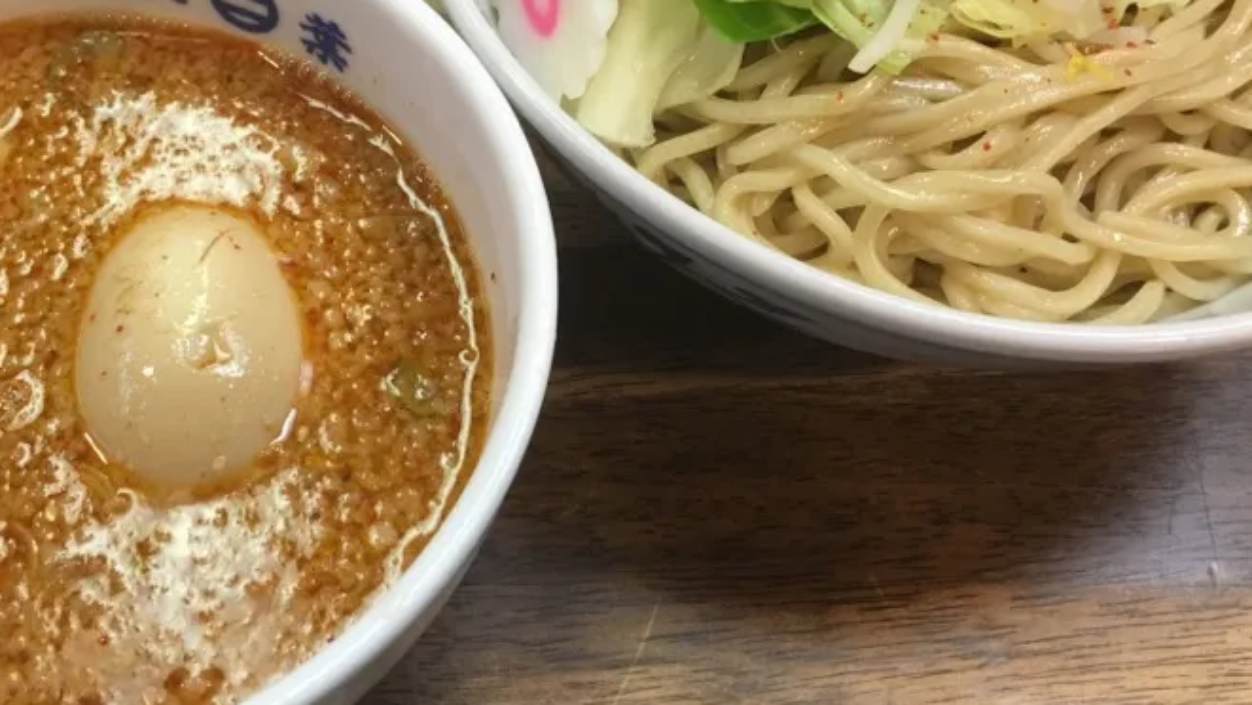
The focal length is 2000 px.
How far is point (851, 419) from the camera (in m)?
0.41
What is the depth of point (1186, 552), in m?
0.40
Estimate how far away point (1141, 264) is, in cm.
41.7
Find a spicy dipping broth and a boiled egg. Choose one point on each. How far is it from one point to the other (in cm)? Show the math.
Spicy dipping broth: pixel (36, 397), depth ~ 35.7 cm
Boiled egg: pixel (188, 347), depth ~ 35.3 cm
Difference across the image ~ 2.9 cm
Depth difference = 35.7 - 35.3 = 0.4 cm
Distance = sqrt(difference across the image**2 + depth difference**2) = sqrt(2.9**2 + 0.4**2) = 2.9 cm
